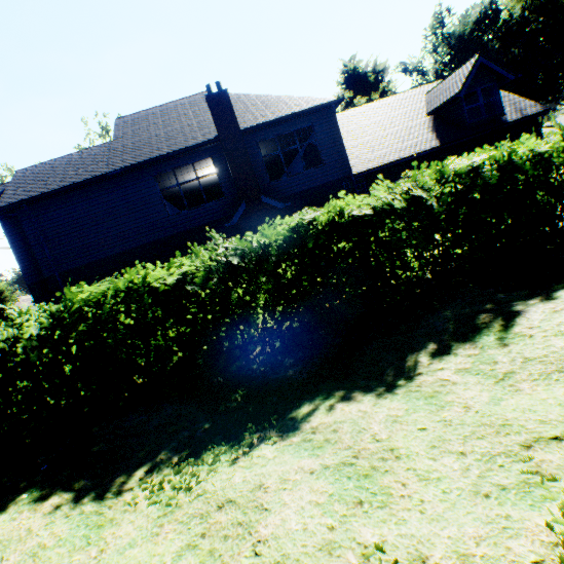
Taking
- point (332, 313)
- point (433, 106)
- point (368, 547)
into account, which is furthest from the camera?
point (433, 106)

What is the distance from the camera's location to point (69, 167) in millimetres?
15213

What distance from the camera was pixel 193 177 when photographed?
19.2 m

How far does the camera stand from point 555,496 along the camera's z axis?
2476 millimetres

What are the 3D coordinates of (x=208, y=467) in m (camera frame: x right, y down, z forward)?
(-0.90, 2.23, 3.93)

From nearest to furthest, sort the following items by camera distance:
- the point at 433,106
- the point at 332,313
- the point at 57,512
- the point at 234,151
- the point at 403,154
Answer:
the point at 57,512 → the point at 332,313 → the point at 234,151 → the point at 403,154 → the point at 433,106

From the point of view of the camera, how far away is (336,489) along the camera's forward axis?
3001mm

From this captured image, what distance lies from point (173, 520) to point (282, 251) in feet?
13.9

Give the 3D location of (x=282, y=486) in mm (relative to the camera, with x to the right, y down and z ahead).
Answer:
(-12, 1963, 3186)

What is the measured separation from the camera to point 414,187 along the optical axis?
659cm

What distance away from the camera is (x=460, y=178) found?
21.6 ft

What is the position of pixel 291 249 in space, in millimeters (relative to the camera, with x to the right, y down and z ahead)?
(146, -605, 5985)

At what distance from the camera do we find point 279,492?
312cm

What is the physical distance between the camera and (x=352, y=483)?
9.94 feet

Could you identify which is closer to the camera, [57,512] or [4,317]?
[57,512]

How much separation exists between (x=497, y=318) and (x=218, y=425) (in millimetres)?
4330

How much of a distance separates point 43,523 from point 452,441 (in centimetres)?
454

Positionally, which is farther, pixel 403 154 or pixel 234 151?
pixel 403 154

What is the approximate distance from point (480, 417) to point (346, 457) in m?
1.40

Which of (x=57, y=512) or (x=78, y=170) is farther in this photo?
(x=78, y=170)

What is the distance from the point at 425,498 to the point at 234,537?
64.0 inches

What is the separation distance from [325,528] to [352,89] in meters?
58.9

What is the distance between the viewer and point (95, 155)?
1571 cm
